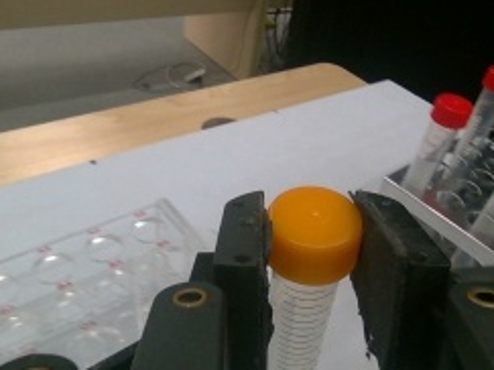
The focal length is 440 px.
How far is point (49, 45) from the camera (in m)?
2.000
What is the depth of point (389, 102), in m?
0.532
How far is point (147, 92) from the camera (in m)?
1.835
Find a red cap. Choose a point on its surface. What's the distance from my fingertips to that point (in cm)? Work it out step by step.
Where the fingertips would meet: pixel (303, 231), depth ≈ 11.2 cm
Red cap: pixel (452, 110), depth ≈ 24.0 cm
Forward = object depth - fingertip depth = 24.0 - 11.2 = 12.8 cm
Right of the fingertips ≈ 9.3 cm
Down from the fingertips ≈ -6.4 cm
Total distance = √(forward² + right² + down²) = √(12.8² + 9.3² + (-6.4)²) = 17.1 cm
